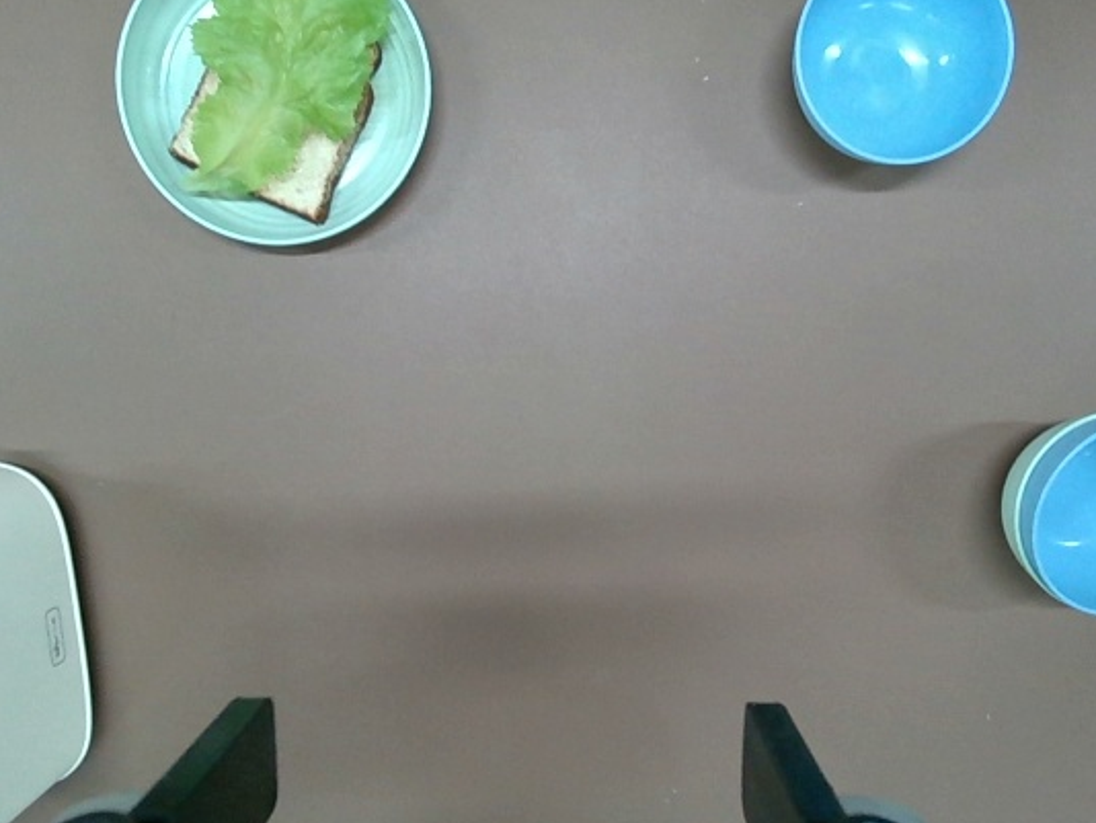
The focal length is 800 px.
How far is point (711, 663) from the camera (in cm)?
56.4
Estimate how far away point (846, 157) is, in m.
0.530
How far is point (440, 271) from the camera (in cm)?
53.2
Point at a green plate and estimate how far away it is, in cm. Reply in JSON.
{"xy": [157, 72], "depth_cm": 50.7}
